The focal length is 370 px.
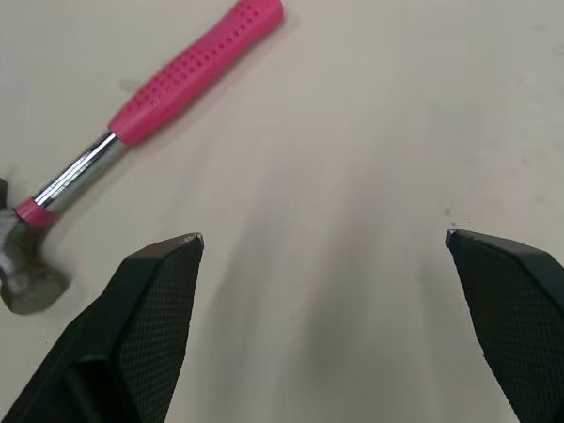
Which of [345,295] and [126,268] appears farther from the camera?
[345,295]

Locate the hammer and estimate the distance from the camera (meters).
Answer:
[190, 59], 0.175 meters

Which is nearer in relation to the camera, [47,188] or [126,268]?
[126,268]

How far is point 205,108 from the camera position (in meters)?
0.182

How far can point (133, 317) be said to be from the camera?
0.061 metres

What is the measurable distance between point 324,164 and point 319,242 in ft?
0.114

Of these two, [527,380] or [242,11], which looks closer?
[527,380]

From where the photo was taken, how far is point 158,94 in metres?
0.171

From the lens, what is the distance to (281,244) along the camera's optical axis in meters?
0.149

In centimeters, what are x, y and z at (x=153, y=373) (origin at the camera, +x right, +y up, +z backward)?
(-2.3, -3.0, -6.8)

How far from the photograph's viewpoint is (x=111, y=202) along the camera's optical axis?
17.3 cm

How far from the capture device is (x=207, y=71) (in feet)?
0.578

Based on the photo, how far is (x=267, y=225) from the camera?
153 mm

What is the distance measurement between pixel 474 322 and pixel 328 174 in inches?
3.34

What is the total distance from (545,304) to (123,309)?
72mm

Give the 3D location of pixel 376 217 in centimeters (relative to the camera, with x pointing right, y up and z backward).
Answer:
(3.8, -0.2, -14.6)

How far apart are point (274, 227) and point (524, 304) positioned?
9.8cm

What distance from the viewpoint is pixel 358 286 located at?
0.137 metres
